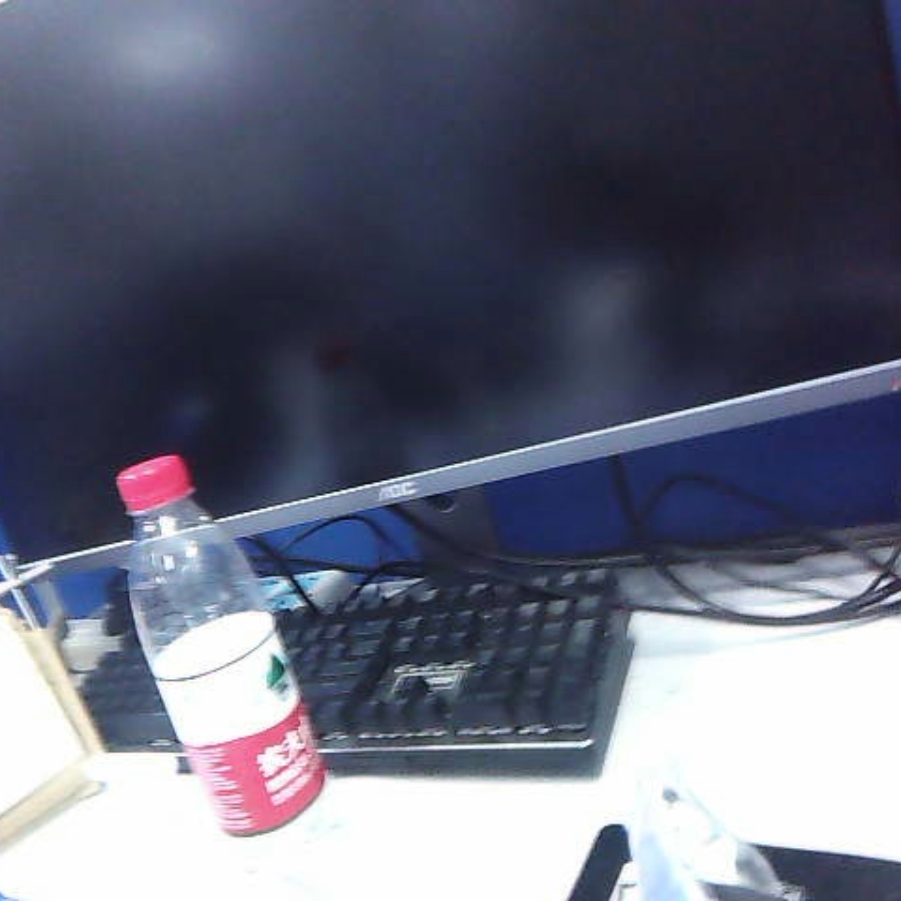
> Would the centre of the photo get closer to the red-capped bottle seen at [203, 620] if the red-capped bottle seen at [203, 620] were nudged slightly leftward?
no
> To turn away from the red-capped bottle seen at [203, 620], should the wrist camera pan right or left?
right
